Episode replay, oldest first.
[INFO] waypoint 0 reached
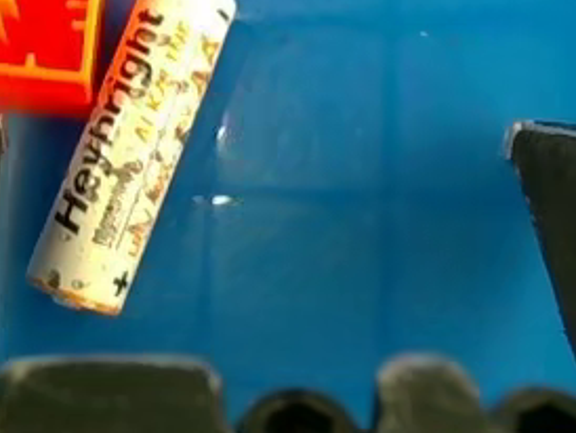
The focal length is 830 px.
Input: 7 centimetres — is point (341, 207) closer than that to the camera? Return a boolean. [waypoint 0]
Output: false
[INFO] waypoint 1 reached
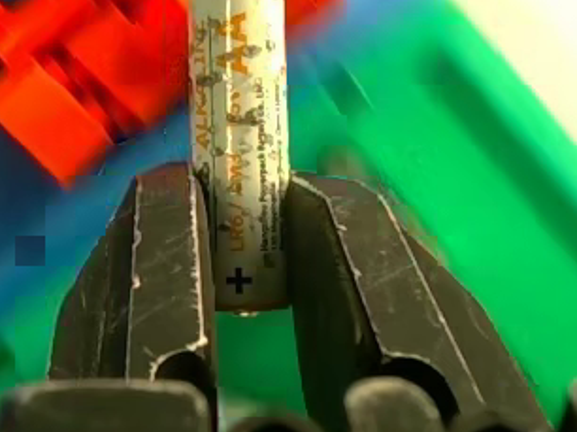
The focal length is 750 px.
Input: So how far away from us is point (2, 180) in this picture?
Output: I'd say 19.2 centimetres.
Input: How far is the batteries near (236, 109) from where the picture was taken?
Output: I'd estimate 10.3 centimetres.
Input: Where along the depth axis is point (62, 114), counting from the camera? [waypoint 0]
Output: Roughly 11.7 centimetres from the viewpoint.
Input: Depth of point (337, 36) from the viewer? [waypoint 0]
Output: Estimated at 12.0 centimetres.
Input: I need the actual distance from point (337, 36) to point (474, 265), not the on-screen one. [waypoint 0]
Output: I'd say 3.7 centimetres.
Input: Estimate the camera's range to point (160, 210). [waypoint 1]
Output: Approximately 8.6 centimetres.
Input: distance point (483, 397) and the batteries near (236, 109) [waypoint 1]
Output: That's roughly 5.2 centimetres.
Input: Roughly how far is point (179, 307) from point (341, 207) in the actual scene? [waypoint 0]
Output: About 2.6 centimetres, straight-line.
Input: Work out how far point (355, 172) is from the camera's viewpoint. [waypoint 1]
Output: About 19.8 centimetres from the camera.
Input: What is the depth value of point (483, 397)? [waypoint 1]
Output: About 6.7 centimetres from the camera.
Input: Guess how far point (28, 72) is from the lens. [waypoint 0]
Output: Roughly 10.1 centimetres from the viewpoint.
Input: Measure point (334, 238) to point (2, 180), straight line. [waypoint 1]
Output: Looks like 13.7 centimetres.
